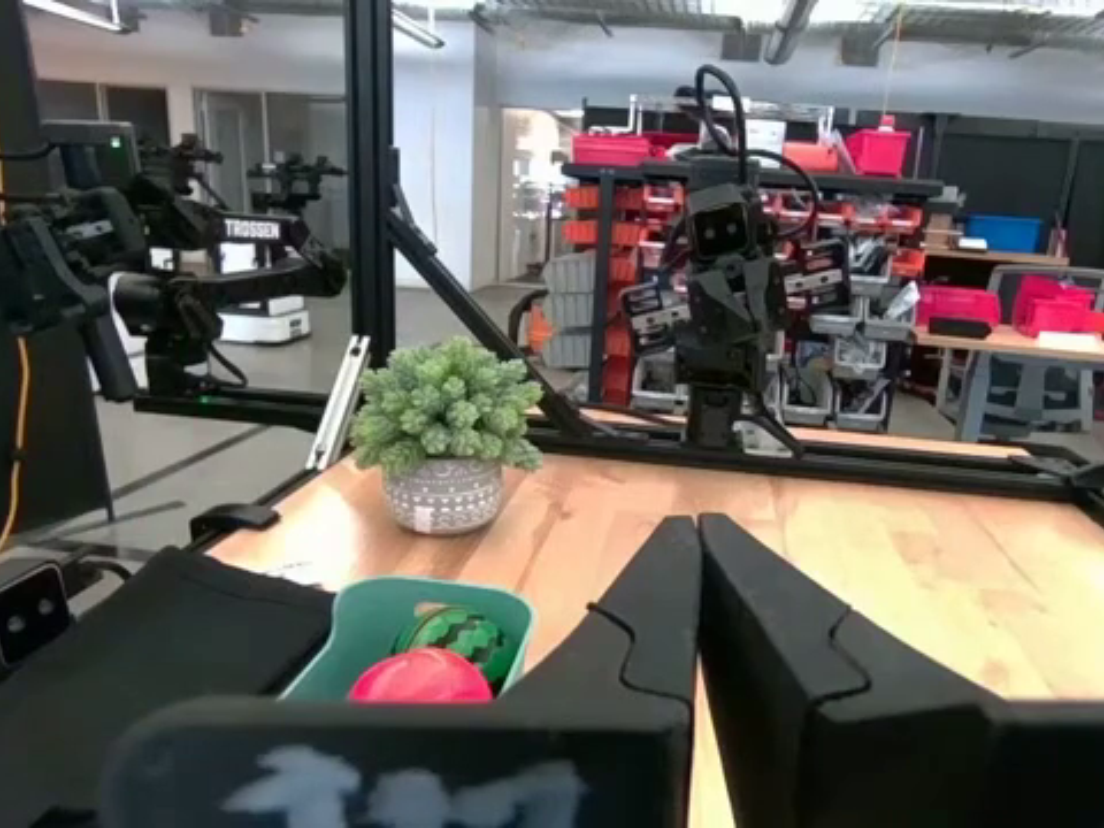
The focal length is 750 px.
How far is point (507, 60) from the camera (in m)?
4.54
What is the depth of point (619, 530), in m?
0.60
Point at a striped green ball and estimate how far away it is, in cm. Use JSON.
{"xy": [456, 629], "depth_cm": 35.1}
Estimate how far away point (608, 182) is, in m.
2.40
